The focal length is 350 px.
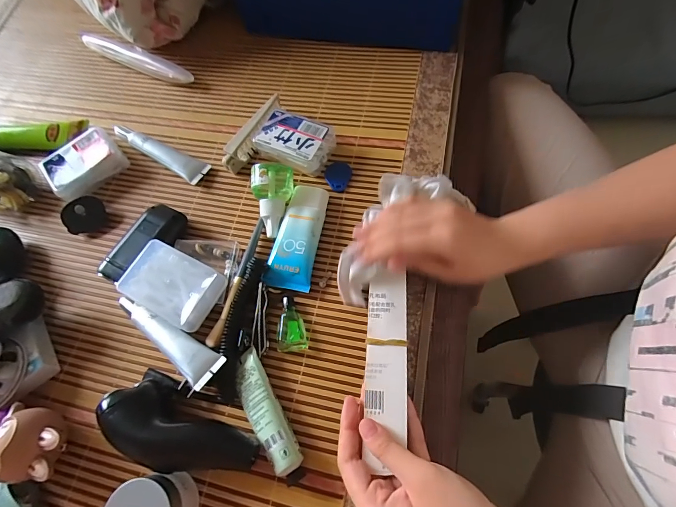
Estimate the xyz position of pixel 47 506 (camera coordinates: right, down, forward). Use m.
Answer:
(-0.247, 0.215, 0.297)

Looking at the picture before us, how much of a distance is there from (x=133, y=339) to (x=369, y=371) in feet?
0.78

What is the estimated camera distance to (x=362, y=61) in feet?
1.45

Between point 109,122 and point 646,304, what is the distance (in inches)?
24.17

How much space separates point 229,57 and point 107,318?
36.4 cm

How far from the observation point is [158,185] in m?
0.42

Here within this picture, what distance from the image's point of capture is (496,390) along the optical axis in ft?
1.97

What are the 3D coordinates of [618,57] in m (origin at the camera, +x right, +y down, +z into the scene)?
(0.669, -0.466, 0.834)

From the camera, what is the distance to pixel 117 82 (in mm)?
488

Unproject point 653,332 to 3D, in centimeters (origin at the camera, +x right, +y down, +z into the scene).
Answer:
(22.8, 5.7, 25.2)

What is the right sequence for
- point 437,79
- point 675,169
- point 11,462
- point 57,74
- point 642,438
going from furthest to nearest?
point 57,74 > point 437,79 > point 675,169 > point 11,462 > point 642,438

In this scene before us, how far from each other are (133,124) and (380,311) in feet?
1.32

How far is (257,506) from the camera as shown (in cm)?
28.2

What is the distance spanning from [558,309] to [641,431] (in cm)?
19.5

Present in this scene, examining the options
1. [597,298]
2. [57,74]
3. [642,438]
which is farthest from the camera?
[57,74]

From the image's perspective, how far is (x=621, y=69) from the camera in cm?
82.8

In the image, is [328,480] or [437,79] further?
[437,79]

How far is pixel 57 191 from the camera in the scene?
39.9 centimetres

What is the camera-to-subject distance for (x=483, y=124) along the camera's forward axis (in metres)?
0.45

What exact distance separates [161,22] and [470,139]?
1.417 ft

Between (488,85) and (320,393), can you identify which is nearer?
(320,393)

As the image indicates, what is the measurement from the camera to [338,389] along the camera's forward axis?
31.2 centimetres

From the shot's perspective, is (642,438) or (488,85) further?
(488,85)
